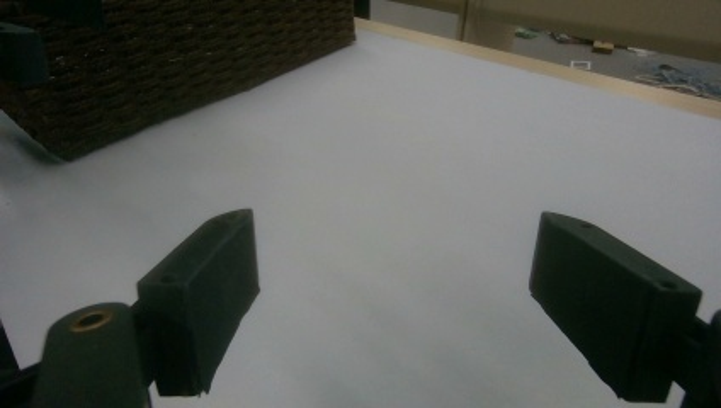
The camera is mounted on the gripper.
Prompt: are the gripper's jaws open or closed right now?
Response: the jaws are wide open.

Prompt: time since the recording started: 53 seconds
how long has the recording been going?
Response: 53 seconds

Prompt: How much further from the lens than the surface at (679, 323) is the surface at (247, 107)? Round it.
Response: About 32 cm.

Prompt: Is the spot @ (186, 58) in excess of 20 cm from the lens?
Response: Yes.

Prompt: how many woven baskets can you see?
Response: just one

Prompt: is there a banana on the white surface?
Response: no

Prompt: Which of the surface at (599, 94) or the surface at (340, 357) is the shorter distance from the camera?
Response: The surface at (340, 357).

